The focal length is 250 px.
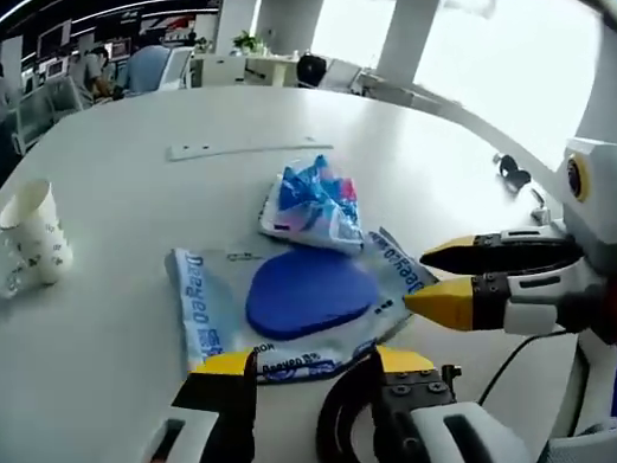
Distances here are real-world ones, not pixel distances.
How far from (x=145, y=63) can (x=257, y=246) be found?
2007 millimetres

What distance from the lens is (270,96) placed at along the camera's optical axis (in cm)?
71.4

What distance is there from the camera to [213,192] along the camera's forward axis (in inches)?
11.26

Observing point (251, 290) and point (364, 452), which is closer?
point (364, 452)

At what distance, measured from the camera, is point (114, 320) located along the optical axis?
144mm

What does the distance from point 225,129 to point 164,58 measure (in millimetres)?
1610

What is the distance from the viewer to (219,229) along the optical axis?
9.54 inches

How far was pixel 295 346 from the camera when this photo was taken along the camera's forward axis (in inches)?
6.45

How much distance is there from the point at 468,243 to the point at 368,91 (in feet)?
9.729

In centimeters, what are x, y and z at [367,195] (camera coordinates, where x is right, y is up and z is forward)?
(8.4, 5.1, 34.8)

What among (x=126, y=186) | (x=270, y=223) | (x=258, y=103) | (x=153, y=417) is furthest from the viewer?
(x=258, y=103)

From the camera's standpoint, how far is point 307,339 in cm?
17.2

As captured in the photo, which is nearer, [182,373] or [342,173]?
[182,373]

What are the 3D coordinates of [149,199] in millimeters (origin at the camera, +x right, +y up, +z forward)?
(-189, 41, 255)

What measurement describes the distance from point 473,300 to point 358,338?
0.096m

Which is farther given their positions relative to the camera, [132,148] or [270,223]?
[132,148]

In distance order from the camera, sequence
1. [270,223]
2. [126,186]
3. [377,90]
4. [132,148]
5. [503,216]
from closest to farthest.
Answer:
[270,223] → [126,186] → [132,148] → [503,216] → [377,90]

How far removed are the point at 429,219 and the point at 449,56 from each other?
2660 millimetres

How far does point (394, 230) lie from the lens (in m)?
0.301

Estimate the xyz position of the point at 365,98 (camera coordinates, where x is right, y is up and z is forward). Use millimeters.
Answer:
(267, 626, 1044)

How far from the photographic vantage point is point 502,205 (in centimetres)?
49.6

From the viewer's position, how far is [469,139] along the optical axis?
1118 mm

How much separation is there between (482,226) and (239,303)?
0.420 m
